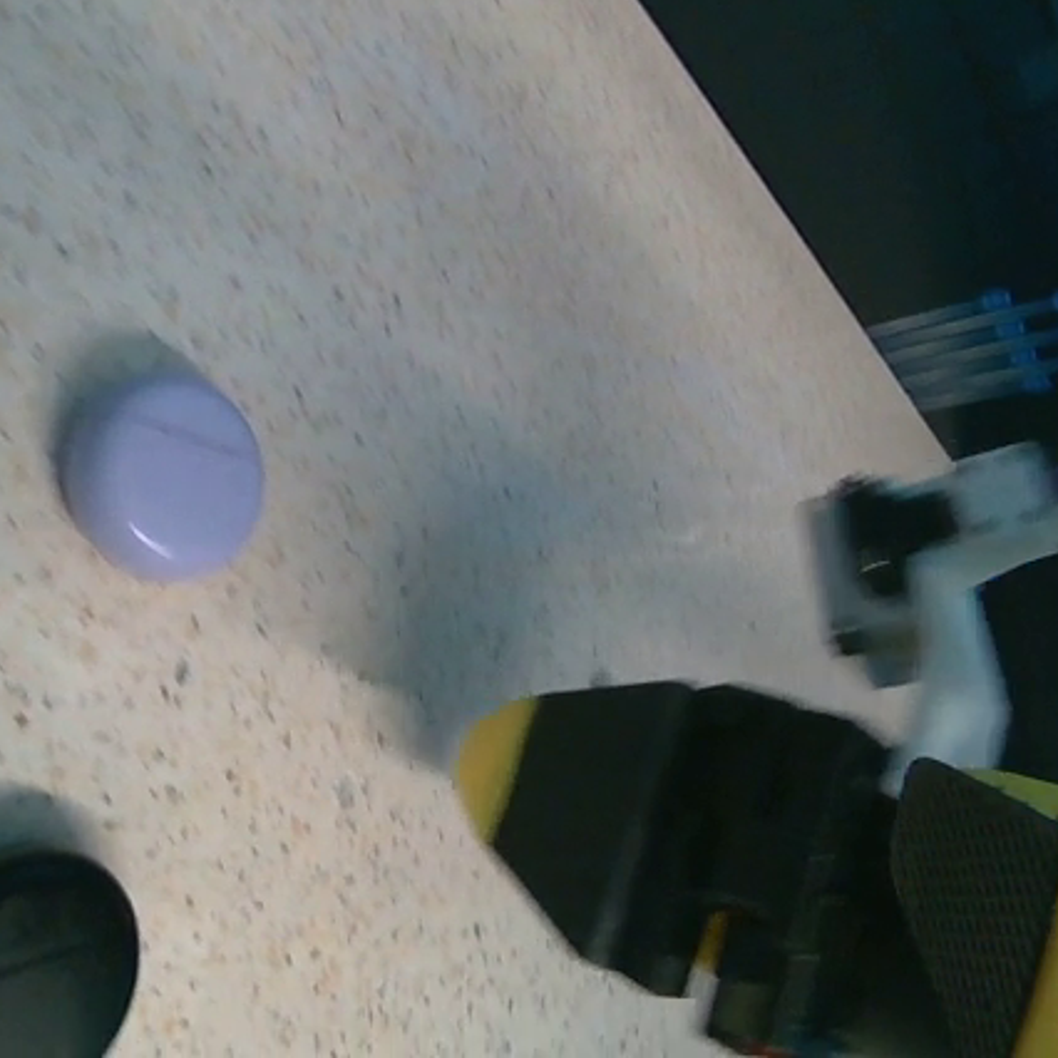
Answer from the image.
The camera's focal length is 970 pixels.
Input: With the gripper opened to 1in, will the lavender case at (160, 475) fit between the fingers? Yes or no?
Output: No.
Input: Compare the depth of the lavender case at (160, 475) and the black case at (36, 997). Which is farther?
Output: The lavender case.
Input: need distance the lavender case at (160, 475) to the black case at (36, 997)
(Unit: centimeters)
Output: 10.5cm.
